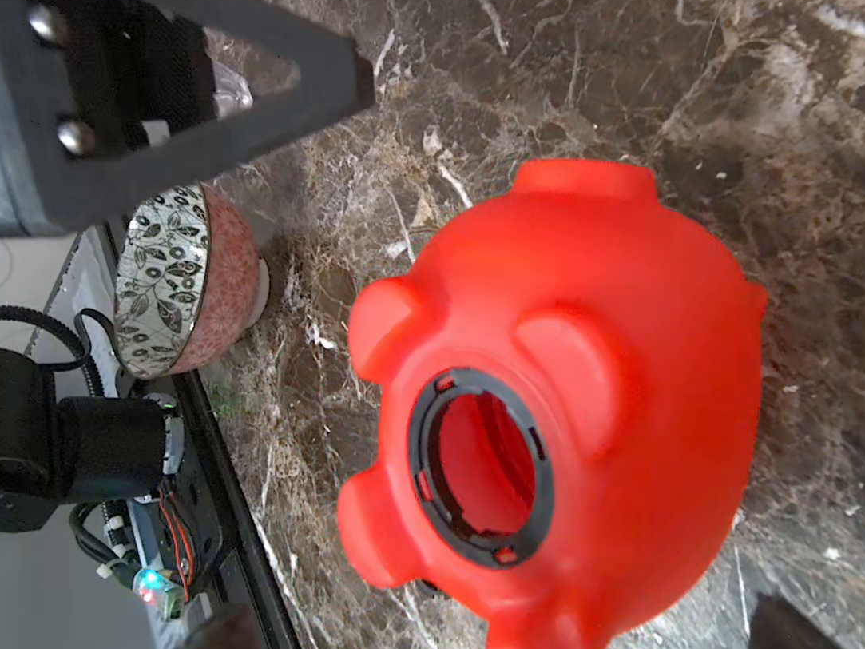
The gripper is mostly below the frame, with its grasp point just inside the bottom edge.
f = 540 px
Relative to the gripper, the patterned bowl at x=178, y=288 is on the left.
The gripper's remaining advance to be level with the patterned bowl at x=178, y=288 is 11 in.
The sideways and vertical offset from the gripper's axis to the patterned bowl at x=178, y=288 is 9 in left and 2 in down.
